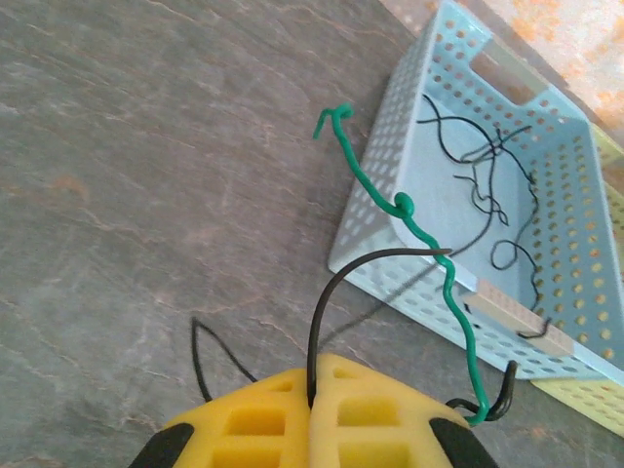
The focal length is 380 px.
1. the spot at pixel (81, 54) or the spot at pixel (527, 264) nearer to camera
The spot at pixel (81, 54).
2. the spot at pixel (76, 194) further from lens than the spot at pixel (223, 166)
No.
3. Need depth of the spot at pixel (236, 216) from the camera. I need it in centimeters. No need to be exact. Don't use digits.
Twenty-five centimetres.
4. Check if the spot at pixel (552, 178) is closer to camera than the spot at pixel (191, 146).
No.
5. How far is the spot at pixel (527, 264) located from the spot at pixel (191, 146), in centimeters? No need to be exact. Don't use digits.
Thirty-two centimetres.
